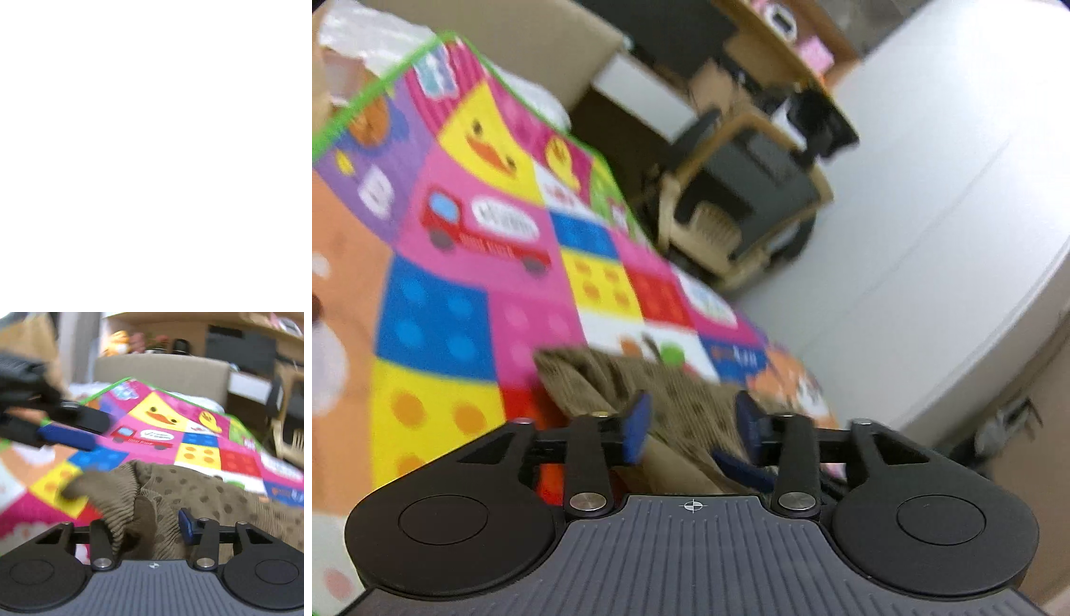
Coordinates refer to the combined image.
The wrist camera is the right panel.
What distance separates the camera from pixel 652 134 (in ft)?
4.46

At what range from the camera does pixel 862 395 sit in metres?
0.87

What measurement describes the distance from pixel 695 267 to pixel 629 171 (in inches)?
24.31

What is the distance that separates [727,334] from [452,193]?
1.443 feet

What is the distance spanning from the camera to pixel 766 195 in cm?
112.3

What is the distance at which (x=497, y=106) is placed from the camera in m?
0.45

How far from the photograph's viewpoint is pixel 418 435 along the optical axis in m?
0.15

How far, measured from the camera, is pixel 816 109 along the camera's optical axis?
0.90 m

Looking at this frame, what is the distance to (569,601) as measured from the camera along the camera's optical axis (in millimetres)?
36

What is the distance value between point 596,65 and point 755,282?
3.327ft

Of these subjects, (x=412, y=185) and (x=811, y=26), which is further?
(x=811, y=26)

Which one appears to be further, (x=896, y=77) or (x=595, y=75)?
(x=896, y=77)

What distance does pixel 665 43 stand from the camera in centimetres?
126.2

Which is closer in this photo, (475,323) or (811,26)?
(475,323)

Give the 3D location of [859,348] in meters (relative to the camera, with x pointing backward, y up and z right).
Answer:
(-0.935, -0.099, 0.483)

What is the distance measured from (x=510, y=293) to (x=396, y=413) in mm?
168

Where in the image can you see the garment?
(677,403)

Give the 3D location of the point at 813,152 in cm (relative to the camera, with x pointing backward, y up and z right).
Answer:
(-92.9, 47.5, 36.3)
